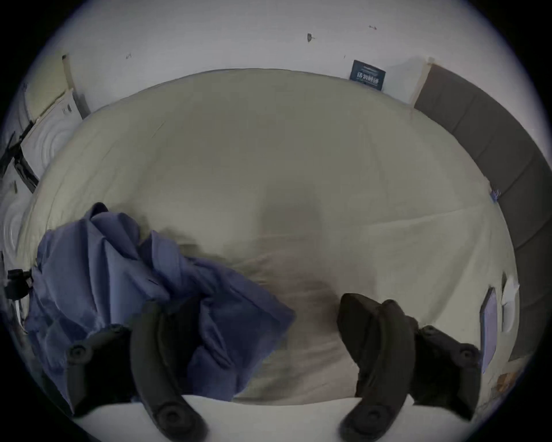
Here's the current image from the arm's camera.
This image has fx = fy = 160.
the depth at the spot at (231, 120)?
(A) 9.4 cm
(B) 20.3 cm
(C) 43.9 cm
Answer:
B
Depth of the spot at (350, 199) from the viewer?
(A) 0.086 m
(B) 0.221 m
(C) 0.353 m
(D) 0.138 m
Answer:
D
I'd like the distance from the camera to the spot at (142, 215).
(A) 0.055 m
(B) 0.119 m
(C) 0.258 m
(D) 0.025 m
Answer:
B
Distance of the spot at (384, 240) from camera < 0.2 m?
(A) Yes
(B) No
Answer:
A
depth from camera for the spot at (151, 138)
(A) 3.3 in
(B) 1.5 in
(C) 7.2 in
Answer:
C
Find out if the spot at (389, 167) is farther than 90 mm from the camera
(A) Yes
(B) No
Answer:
A
